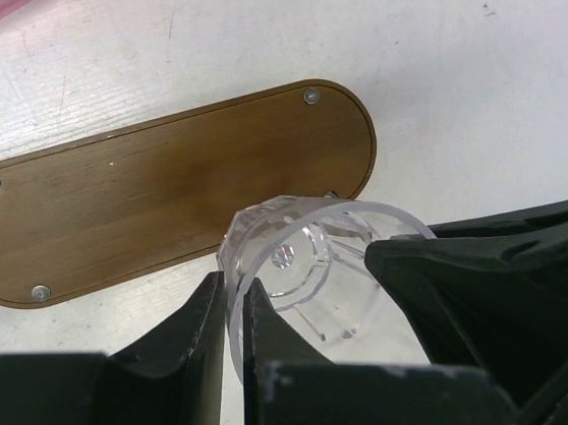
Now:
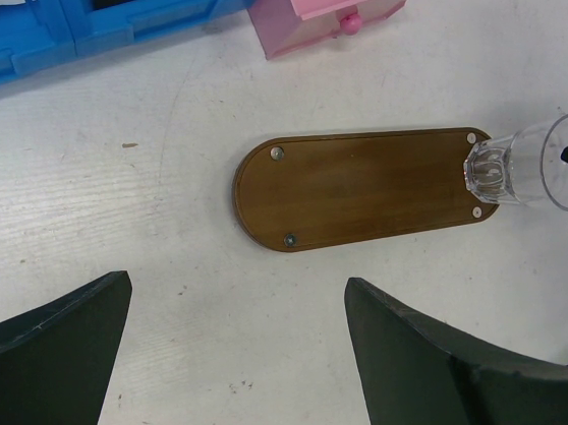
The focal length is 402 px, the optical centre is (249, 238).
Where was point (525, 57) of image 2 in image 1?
out of view
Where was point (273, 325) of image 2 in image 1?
hidden
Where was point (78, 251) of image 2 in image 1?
out of view
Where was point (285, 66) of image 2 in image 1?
[1, 41]
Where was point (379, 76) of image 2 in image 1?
[162, 22]
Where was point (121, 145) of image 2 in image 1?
out of view
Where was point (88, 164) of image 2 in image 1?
out of view
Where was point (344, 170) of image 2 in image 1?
[102, 187]
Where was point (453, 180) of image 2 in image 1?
[285, 164]
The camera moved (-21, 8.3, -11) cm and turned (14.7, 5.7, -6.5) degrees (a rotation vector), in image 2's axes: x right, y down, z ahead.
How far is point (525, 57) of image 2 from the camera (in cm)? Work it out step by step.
Match in image 1: out of view, so can't triangulate
Depth by eye ≈ 47.7 cm
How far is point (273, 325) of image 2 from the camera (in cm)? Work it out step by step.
Match in image 1: hidden, so can't triangulate
Depth by eye ≈ 37.3 cm
